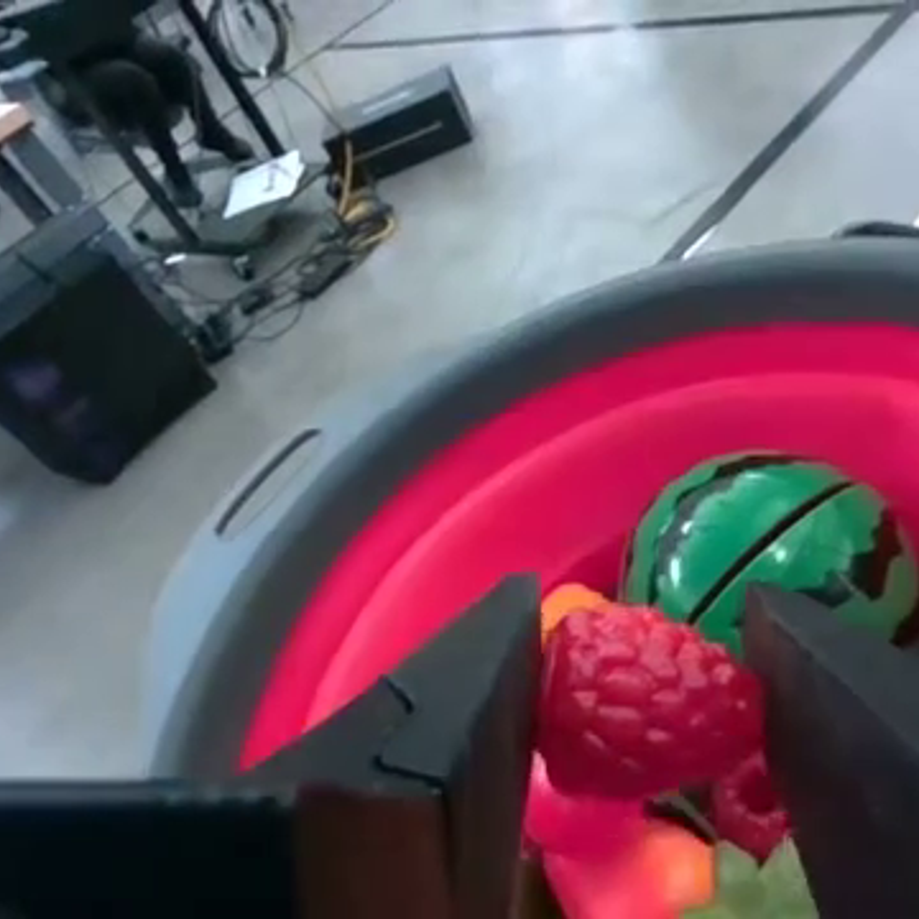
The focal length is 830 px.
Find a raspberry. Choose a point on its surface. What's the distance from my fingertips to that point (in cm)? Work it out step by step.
Where the fingertips would meet: at (645, 612), depth ≈ 11.0 cm
Raspberry: at (649, 698), depth ≈ 9.1 cm
Forward = object depth - fingertip depth = 9.1 - 11.0 = -1.9 cm
Right of the fingertips ≈ -0.1 cm
Down from the fingertips ≈ 0.6 cm
Straight-line distance = √(forward² + right² + down²) = √((-1.9)² + (-0.1)² + 0.6²) = 2.0 cm
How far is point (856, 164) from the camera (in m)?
2.107
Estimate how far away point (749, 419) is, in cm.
19.3
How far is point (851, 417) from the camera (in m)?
0.183
